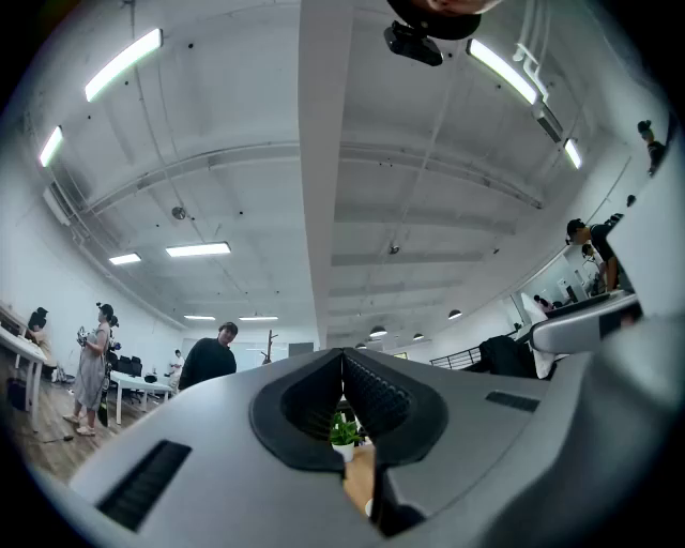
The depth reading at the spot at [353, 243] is 12.2ft.
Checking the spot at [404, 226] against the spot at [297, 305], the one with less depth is the spot at [404, 226].
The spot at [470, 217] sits 10.5ft from the camera.
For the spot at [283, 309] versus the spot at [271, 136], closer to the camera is the spot at [271, 136].
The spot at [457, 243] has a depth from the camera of 13.2ft.
